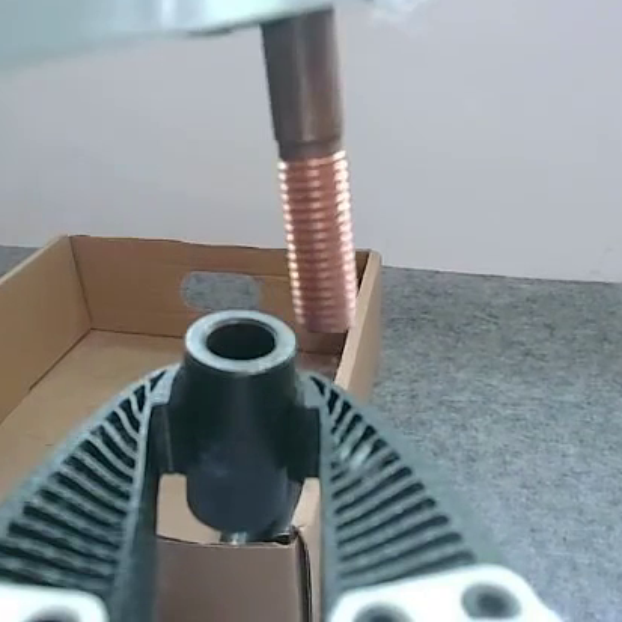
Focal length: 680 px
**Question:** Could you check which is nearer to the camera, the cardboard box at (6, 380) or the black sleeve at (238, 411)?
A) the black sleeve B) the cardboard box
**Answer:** A

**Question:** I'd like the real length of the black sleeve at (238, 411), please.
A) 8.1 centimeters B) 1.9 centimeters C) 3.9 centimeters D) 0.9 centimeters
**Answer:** C

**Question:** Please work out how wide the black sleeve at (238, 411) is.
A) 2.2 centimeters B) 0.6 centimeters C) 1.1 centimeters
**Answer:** A

